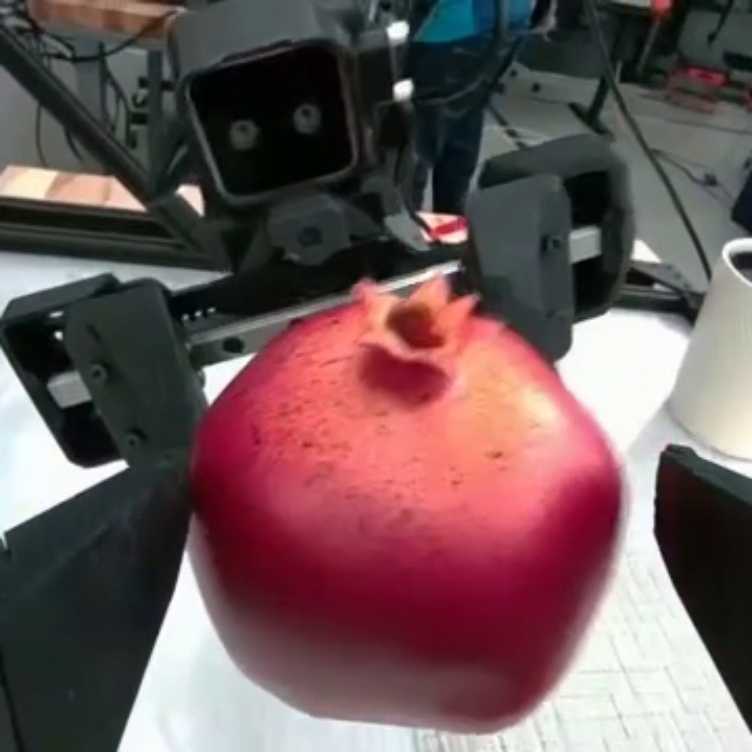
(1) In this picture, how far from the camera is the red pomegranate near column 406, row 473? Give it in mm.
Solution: 97 millimeters
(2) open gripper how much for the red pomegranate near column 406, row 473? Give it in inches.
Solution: 2.7 inches
